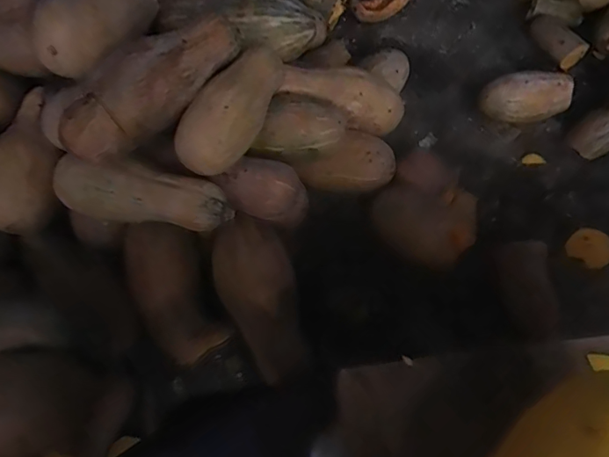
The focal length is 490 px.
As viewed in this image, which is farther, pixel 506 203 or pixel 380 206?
pixel 506 203

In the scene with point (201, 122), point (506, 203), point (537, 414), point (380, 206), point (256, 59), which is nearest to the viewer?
point (537, 414)

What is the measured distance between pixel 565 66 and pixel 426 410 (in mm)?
1150

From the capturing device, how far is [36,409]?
67.1 centimetres

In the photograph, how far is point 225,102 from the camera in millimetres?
783

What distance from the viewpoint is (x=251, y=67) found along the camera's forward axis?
837mm

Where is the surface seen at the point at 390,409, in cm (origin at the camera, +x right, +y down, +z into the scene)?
(8.3, 17.3, 47.2)

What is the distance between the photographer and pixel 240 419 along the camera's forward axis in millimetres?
420

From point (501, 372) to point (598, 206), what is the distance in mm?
744

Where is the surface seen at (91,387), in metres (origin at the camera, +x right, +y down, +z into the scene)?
(-0.301, 0.225, 0.703)

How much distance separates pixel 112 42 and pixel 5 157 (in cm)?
26.9

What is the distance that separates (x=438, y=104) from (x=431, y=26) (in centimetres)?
30.9

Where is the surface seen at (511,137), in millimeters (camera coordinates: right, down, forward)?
(489, -216, 1161)

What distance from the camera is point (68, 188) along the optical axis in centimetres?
83.2

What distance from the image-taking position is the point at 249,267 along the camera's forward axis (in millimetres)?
807

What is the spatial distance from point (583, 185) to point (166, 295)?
90.0 centimetres

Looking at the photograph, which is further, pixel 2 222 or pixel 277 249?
pixel 2 222

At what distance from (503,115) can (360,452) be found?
2.959 feet

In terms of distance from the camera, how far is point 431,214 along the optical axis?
0.88m

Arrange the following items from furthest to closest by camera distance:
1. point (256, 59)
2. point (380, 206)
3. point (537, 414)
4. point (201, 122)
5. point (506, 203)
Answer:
point (506, 203) > point (380, 206) > point (256, 59) > point (201, 122) > point (537, 414)

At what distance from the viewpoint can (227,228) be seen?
32.32 inches

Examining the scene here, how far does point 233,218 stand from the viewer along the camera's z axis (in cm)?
82.6

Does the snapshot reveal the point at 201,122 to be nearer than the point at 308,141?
Yes
